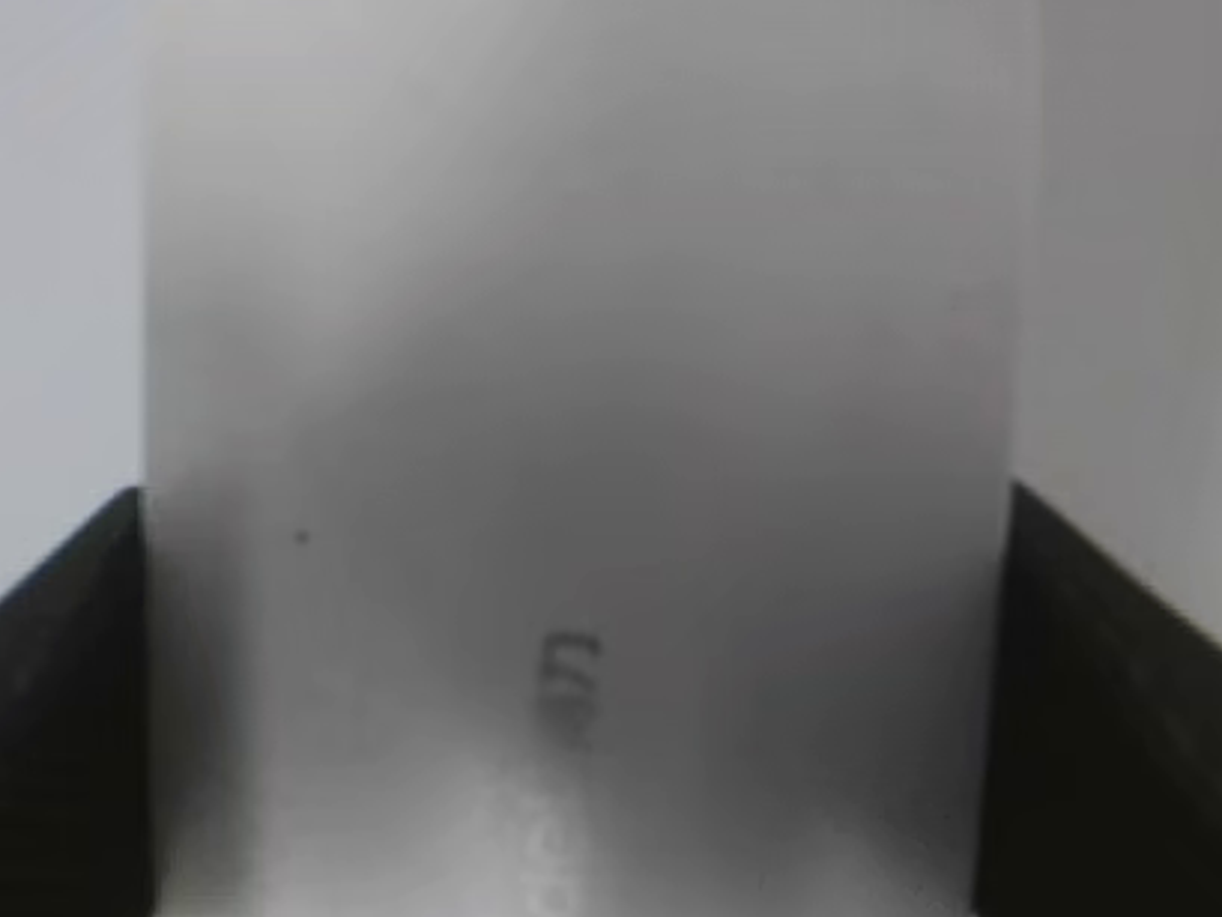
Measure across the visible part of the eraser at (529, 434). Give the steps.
Actual size ≈ 5.9 cm
Edges: (147, 427), (1007, 443)
Size in the image = √((1007 - 147)² + (443 - 427)²) = 860 px
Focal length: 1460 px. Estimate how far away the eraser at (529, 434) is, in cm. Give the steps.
Distance from the camera = focal length × actual size / size in the image = 1460 × 5.9 / 860 = 10.0 cm
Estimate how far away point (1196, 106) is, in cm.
19.7
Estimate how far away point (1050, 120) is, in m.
0.20
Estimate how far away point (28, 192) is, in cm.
20.8
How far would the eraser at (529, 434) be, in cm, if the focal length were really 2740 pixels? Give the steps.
Distance from the camera = focal length × actual size / size in the image = 2740 × 5.9 / 860 = 18.8 cm
